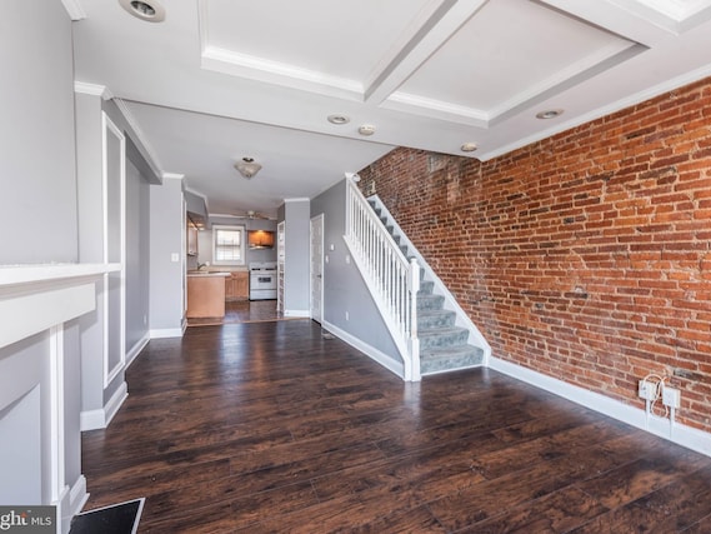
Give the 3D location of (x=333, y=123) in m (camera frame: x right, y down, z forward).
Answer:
(-0.19, -1.23, 2.95)

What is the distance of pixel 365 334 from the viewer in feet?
14.6

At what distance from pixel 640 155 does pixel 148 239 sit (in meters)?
5.62

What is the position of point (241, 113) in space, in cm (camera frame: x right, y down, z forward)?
(-89, -121, 275)

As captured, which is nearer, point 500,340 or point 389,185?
point 500,340

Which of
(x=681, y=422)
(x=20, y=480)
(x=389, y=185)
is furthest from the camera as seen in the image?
(x=389, y=185)

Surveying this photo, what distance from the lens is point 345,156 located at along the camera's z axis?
4.27 meters

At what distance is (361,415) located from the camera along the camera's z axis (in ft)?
8.84

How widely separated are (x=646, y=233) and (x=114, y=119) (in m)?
4.12

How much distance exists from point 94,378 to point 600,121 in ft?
14.1

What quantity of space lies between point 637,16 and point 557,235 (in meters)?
1.69

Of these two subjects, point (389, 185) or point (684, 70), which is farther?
point (389, 185)

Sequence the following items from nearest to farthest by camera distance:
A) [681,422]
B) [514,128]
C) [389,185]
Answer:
[681,422] → [514,128] → [389,185]

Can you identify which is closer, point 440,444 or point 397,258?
point 440,444

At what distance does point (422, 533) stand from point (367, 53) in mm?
2646

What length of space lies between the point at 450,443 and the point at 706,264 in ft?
6.51

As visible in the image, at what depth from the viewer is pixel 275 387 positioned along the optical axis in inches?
130

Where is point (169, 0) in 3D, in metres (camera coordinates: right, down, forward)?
(-0.85, -1.22, 1.61)

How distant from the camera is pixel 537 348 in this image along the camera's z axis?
321 cm

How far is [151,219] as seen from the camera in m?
5.21

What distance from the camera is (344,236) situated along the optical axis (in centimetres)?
506

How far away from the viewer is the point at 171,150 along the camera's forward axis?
4111mm

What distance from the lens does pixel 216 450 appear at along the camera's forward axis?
2.22 m
